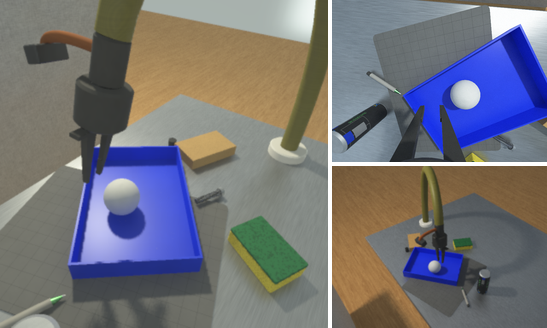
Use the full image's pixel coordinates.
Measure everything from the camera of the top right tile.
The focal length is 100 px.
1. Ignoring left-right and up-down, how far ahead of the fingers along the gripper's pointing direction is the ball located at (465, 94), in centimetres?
Roughly 4.6 cm
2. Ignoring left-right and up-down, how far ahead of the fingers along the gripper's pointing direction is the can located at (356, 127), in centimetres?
Roughly 4.4 cm
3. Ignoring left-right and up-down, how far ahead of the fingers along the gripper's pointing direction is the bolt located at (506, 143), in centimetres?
Roughly 5.6 cm
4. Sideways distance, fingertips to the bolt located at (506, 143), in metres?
0.189 m right
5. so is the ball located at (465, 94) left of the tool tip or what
No
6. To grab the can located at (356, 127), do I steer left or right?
Left
